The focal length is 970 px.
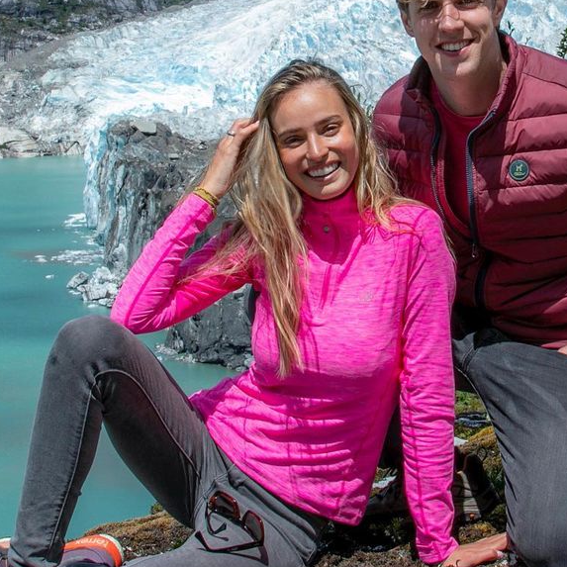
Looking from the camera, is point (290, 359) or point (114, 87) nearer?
point (290, 359)

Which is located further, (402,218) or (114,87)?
(114,87)

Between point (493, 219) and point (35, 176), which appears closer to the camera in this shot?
point (493, 219)

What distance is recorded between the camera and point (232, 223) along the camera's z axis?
265 centimetres

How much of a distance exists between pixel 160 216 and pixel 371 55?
7.89 m

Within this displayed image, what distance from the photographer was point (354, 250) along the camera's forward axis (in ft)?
8.18

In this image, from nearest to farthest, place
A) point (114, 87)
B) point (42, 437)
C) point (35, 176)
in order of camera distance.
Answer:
point (42, 437)
point (114, 87)
point (35, 176)

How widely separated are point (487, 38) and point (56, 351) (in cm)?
132

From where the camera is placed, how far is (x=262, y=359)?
249 cm

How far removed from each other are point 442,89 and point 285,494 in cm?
115

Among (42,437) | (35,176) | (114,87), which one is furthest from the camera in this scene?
(35,176)

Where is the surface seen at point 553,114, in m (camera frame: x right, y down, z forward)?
(0.70, -0.44, 2.47)

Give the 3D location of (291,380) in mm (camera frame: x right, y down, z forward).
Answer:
(21, 245, 2461)

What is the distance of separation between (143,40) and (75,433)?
3007cm

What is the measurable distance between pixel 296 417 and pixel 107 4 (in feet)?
189

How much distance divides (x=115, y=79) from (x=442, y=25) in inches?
984

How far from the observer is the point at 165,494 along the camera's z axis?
254 cm

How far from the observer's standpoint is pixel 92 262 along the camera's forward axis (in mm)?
17608

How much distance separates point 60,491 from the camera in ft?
7.70

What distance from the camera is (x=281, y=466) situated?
2.47 m

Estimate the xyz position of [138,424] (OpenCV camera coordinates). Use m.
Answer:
(-0.35, 0.34, 2.43)

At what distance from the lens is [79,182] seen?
28882 mm

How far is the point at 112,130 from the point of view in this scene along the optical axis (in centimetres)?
1860
